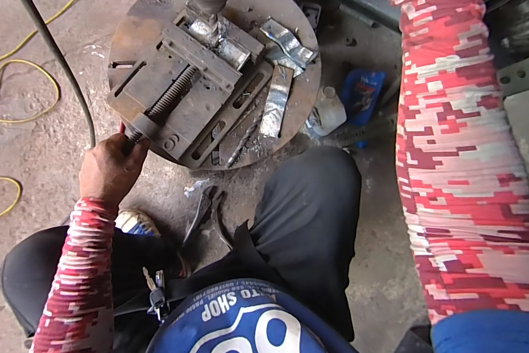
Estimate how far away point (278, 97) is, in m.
0.476
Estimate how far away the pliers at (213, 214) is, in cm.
83.2
